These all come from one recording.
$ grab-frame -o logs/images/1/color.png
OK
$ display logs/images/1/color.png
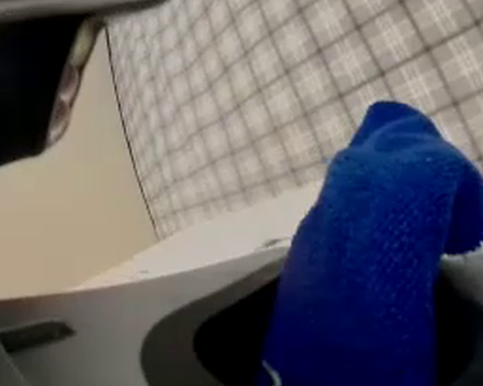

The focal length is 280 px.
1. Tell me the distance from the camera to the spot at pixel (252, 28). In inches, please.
18.4 inches, roughly.
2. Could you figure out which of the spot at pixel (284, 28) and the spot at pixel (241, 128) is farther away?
The more distant is the spot at pixel (241, 128).
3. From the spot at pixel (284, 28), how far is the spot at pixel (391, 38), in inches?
Approximately 7.5 inches.
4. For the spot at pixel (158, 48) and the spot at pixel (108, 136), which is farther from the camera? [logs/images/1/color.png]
The spot at pixel (108, 136) is deeper.
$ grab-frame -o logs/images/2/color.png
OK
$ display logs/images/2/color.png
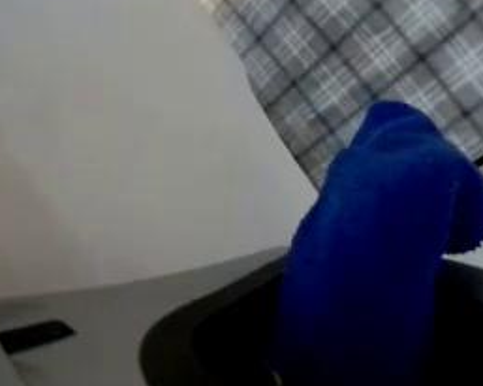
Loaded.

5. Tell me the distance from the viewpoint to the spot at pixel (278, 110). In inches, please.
The spot at pixel (278, 110) sits about 14.6 inches away.
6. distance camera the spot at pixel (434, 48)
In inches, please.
8.4 inches, roughly.
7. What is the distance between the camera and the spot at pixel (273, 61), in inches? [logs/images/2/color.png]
About 13.5 inches from the camera.
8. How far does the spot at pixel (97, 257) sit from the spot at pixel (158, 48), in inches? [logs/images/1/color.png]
approx 29.3 inches
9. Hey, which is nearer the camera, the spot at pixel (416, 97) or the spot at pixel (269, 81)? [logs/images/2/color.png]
Looks like the spot at pixel (416, 97).
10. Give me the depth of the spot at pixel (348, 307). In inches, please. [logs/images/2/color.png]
Depth: 2.7 inches.
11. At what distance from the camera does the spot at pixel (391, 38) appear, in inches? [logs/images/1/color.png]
Looks like 11.6 inches.
